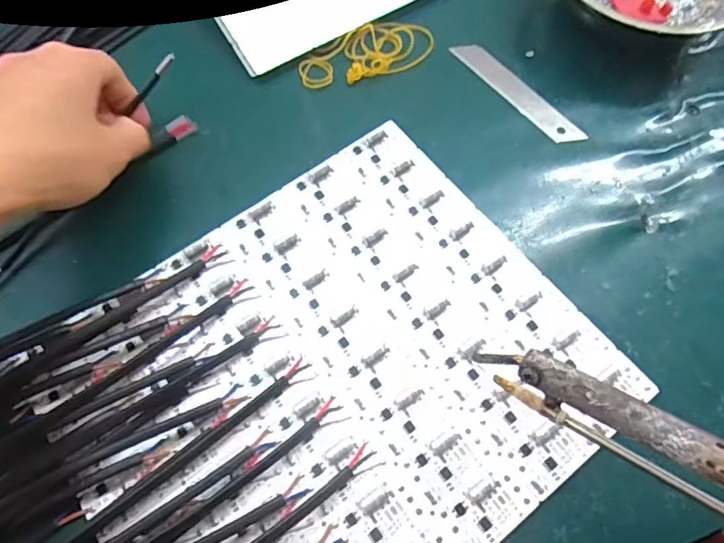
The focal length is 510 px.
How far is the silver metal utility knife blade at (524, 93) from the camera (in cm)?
32.4
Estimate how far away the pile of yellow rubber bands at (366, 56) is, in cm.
32.8
